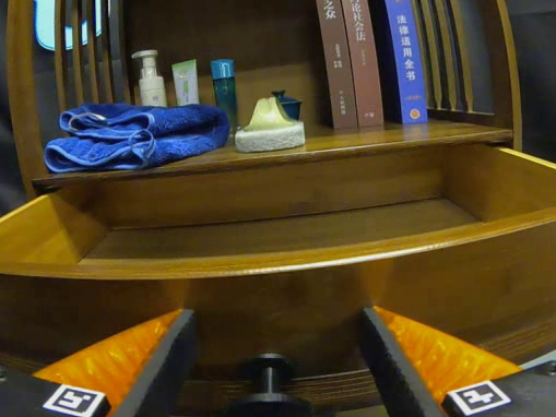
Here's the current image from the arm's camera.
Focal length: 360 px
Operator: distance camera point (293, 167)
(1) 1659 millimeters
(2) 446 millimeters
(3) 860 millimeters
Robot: (2) 446 millimeters
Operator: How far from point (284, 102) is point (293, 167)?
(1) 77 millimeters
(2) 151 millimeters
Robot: (2) 151 millimeters
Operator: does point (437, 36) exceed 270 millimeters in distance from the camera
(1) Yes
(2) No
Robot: (1) Yes
